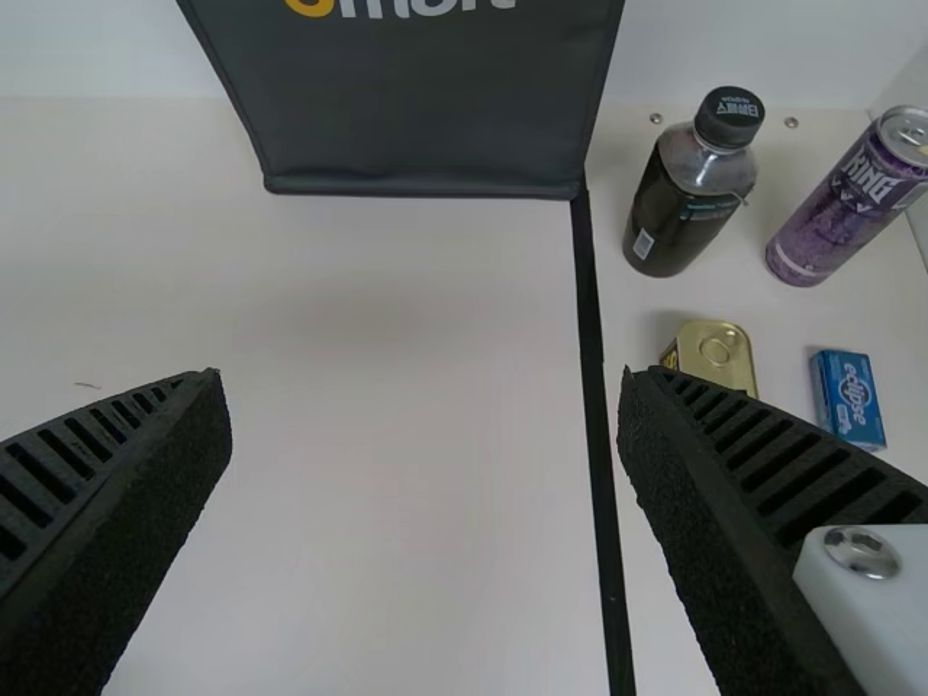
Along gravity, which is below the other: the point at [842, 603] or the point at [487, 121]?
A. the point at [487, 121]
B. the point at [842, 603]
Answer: A.
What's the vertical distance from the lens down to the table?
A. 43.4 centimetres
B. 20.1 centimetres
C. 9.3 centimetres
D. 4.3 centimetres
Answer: A.
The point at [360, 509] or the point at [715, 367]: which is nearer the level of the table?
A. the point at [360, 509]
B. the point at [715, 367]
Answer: A.
